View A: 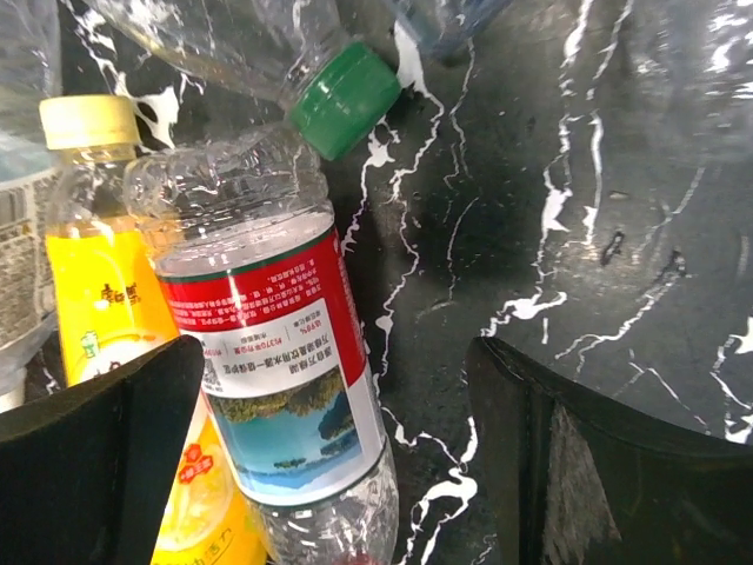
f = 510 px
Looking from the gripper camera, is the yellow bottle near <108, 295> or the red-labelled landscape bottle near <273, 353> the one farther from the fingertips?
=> yellow bottle
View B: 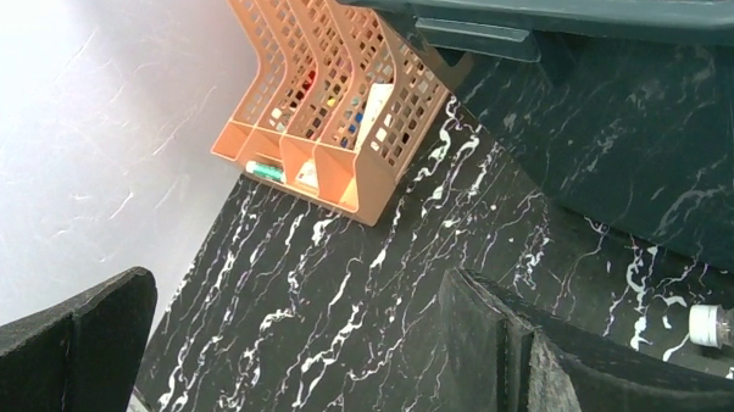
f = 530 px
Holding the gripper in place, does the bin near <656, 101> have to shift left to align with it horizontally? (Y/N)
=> Y.
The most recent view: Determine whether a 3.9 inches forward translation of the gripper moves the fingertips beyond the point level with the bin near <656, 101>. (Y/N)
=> N.
